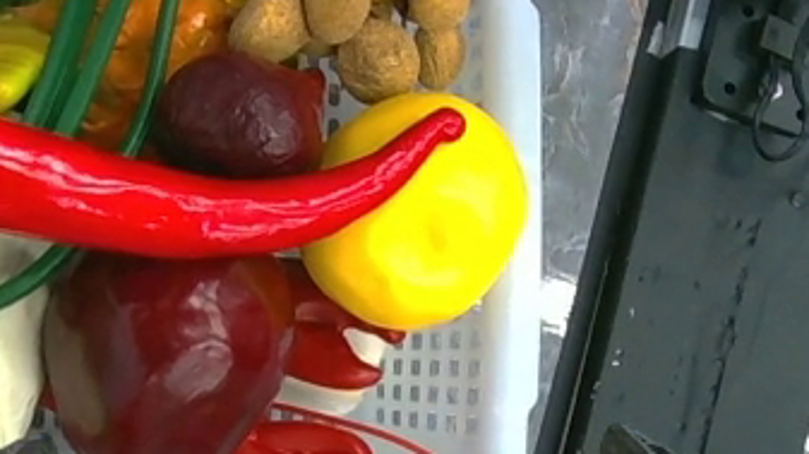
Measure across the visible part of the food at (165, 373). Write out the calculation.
Physical size ~ 7.2 cm
Edges: (45, 372), (283, 375)
Size in the image = sqrt((283 - 45)**2 + (375 - 372)**2) = 238 px
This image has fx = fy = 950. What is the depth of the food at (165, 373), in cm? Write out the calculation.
Depth = focal length * physical size / size in the image = 950 * 7.2 / 238 = 28.7 cm
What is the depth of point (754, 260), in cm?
45.8
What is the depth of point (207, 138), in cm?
26.8
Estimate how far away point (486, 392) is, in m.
0.327
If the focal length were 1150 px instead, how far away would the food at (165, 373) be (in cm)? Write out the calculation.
Depth = focal length * physical size / size in the image = 1150 * 7.2 / 238 = 34.8 cm
